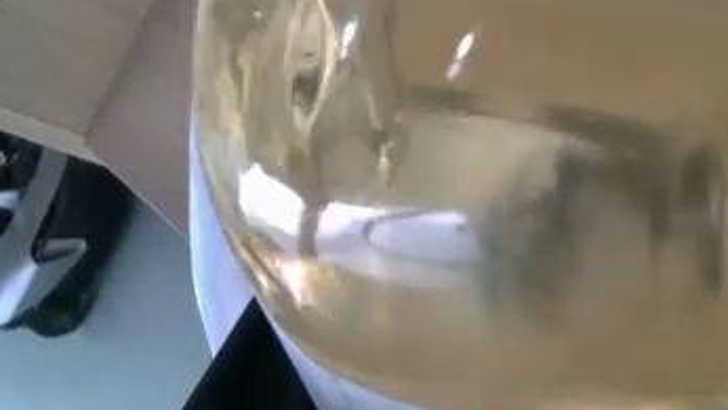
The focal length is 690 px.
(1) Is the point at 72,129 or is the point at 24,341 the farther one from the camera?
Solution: The point at 24,341.
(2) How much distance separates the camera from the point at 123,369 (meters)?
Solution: 1.82 metres.
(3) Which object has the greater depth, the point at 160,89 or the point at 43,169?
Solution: The point at 43,169.
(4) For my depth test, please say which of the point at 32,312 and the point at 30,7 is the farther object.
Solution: The point at 32,312.
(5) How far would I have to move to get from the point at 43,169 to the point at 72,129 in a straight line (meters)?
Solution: 1.19 metres.
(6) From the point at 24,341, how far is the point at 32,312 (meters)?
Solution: 0.37 metres.
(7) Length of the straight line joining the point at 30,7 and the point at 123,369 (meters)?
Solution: 1.36 metres.
